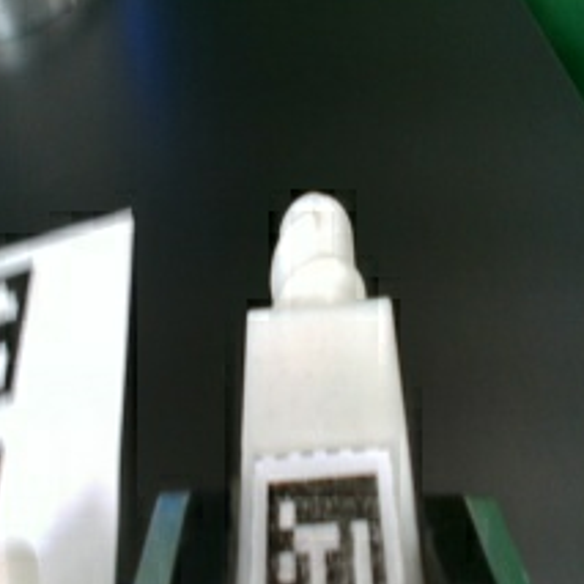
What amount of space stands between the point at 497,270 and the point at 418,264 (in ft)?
0.111

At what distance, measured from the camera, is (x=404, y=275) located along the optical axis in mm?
195

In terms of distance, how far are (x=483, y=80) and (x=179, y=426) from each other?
0.191 meters

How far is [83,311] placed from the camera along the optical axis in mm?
200

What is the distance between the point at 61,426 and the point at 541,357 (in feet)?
0.636

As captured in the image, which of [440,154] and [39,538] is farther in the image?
[440,154]

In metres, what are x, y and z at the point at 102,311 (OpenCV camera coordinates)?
(-0.087, 0.005, 0.200)

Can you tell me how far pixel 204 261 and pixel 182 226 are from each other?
0.063ft

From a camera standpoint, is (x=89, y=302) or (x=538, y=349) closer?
(x=538, y=349)

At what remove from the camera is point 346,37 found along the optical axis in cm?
26.8

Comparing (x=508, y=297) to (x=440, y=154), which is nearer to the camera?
(x=508, y=297)

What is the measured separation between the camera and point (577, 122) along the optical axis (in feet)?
0.729

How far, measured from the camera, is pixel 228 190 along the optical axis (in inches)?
8.82

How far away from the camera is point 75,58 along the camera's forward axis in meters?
0.281

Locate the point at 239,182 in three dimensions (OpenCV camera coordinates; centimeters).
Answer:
(-2.7, -3.2, 22.6)

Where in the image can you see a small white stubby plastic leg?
(319, 376)

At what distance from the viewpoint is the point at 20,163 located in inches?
9.63

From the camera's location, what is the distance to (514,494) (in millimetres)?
154

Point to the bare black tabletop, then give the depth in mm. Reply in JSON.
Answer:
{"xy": [478, 185], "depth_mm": 212}
